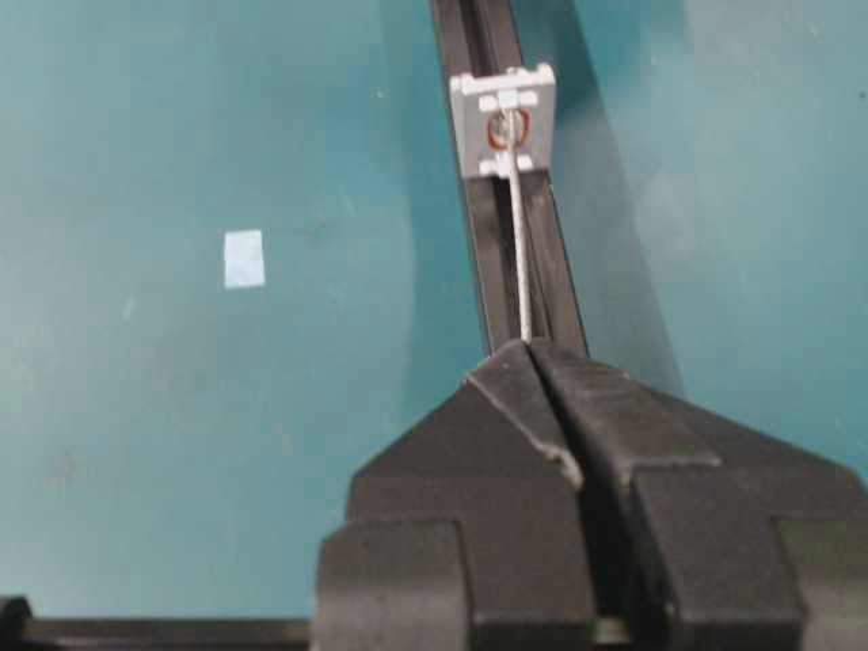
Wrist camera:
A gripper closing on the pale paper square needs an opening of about 1cm.
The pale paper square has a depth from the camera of 24cm.
